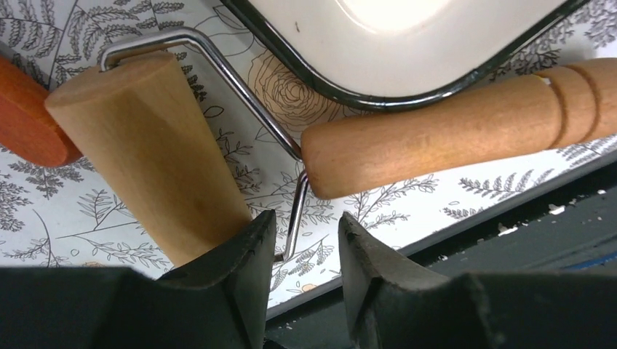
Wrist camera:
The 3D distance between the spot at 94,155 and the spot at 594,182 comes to 219mm.
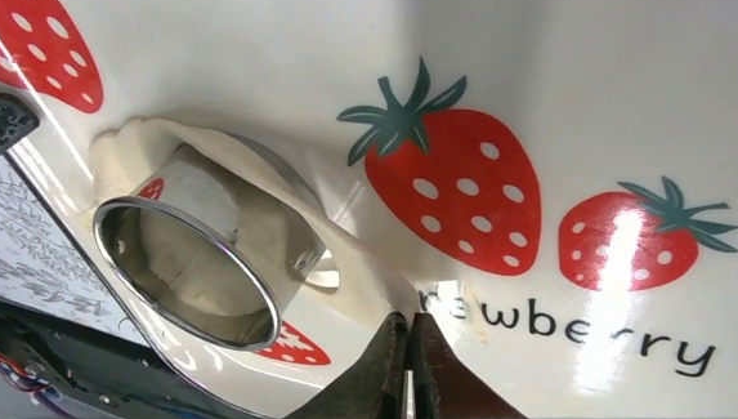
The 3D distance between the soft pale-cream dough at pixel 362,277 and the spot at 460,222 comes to 38mm.
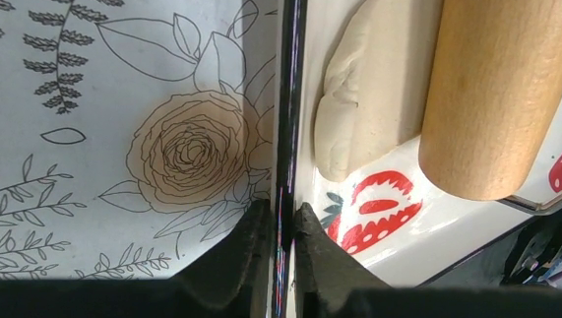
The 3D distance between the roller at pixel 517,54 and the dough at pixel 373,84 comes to 43mm.
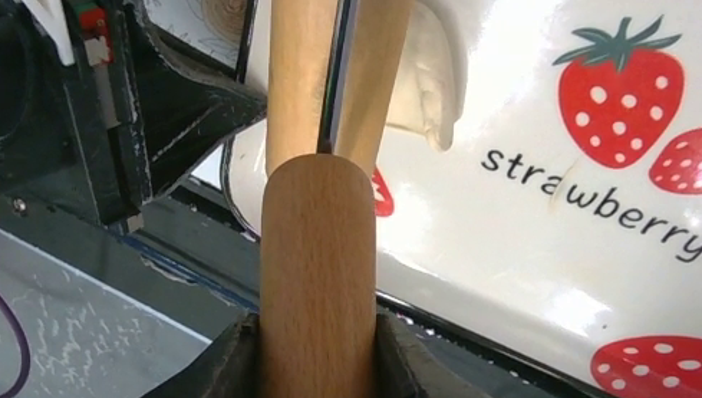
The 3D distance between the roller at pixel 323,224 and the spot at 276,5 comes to 75mm.
